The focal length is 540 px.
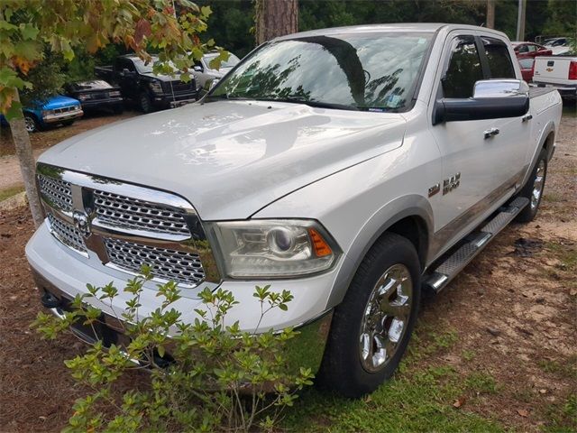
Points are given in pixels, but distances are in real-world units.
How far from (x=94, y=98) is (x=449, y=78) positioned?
49.6ft

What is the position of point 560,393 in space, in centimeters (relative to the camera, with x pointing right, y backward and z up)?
(145, -289, -95)

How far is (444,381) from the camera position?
2986 mm

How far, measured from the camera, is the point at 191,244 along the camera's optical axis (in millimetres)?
2205

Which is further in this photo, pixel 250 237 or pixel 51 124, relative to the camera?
pixel 51 124

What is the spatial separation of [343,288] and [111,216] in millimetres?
1078

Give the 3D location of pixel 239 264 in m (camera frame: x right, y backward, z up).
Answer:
(-0.20, -2.25, -0.20)

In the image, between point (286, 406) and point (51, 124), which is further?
point (51, 124)

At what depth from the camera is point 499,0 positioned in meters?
31.8

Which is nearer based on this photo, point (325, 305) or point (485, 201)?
point (325, 305)

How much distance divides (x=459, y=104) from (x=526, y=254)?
87.3 inches

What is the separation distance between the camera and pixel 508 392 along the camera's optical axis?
9.49 feet

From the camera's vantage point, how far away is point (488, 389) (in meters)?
2.92

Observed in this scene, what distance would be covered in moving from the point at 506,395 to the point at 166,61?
333cm

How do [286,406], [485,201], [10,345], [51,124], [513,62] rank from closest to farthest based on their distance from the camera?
[286,406]
[10,345]
[485,201]
[513,62]
[51,124]

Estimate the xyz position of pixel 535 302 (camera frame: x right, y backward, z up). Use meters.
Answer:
(1.77, -3.90, -0.62)

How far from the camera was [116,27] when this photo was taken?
3.06 meters

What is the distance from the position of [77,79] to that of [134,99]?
2.40m

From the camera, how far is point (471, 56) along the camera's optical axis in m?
3.98

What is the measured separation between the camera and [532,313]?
147 inches

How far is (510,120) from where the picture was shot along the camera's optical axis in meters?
4.23

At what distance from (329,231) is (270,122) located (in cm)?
96

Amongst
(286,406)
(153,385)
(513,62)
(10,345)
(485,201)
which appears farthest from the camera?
(513,62)
